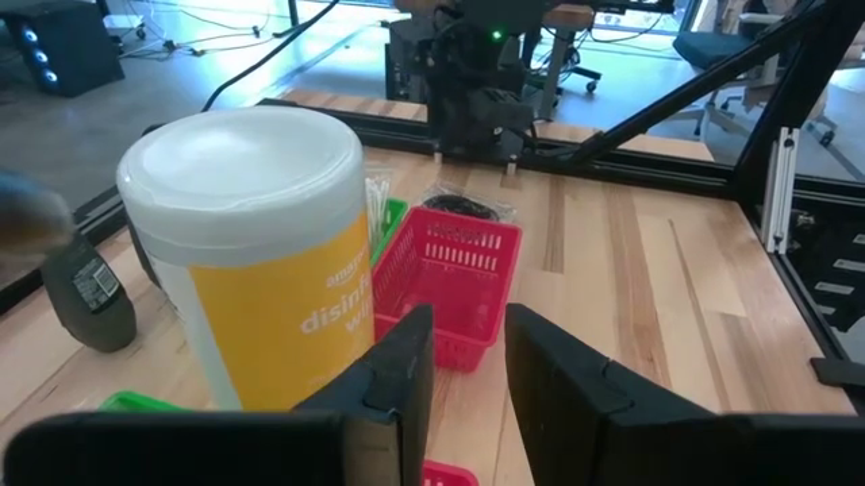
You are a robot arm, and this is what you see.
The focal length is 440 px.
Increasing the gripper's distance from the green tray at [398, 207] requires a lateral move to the right.
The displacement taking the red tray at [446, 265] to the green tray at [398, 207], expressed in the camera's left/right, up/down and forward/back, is 51 mm to the left, 60 mm up and 13 mm back.
